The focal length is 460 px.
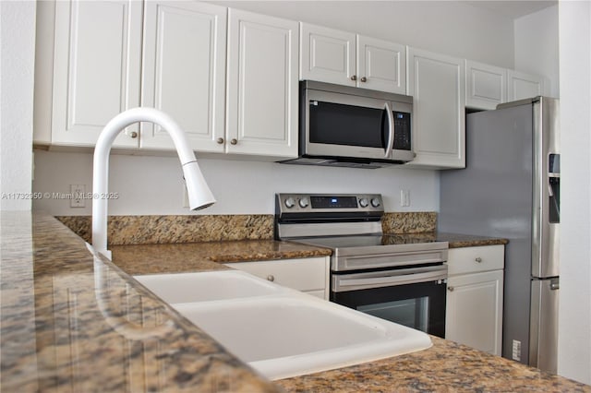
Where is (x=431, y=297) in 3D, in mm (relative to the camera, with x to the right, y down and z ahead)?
(778, 578, 2623)

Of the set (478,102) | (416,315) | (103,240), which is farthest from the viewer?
(478,102)

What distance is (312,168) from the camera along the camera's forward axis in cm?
299

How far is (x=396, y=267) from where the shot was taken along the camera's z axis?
250 cm

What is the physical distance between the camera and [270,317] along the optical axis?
3.24ft

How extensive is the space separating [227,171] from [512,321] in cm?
205

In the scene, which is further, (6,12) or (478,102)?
(478,102)

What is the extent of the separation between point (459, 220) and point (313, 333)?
267 cm

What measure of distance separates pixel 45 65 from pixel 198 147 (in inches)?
28.6

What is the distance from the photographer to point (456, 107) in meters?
3.18

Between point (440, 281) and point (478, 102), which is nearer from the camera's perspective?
point (440, 281)

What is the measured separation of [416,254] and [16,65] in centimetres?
211

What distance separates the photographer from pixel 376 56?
2830mm

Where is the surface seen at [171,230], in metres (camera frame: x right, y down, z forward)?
(-0.68, 0.18, 2.50)

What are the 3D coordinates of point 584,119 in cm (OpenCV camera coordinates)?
(118, -32, 188)

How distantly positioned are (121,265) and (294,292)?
2.88 feet

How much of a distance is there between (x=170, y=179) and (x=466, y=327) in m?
1.99

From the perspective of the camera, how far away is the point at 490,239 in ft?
9.67

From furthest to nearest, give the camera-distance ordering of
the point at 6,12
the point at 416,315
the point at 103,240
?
the point at 416,315, the point at 6,12, the point at 103,240

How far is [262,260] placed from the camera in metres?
2.14

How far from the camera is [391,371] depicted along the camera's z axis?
597mm

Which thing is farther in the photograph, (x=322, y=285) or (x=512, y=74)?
(x=512, y=74)

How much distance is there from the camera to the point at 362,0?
3.25 m
